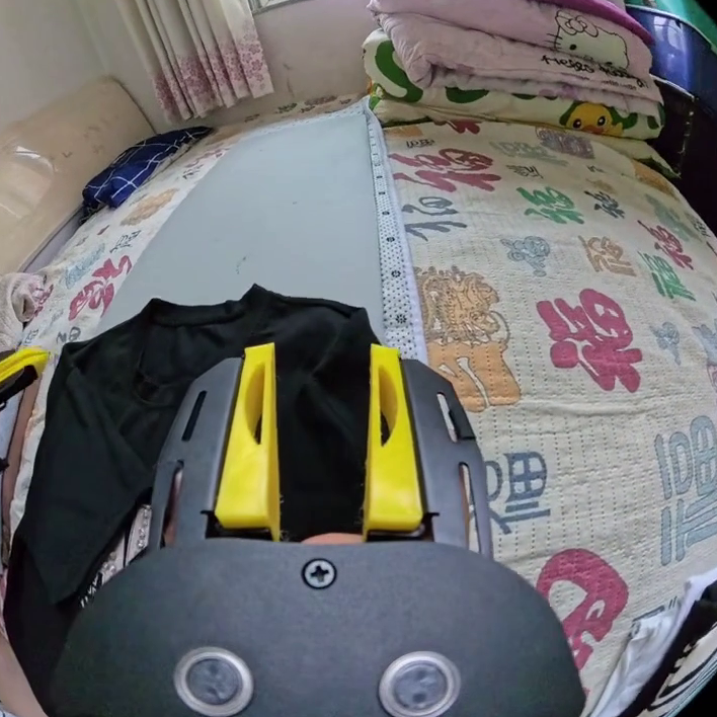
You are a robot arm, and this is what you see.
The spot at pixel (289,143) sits 787 mm from the camera.
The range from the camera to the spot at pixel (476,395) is 301 mm.
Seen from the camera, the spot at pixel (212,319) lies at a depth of 368 mm.
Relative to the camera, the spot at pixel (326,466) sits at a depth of 255 mm.
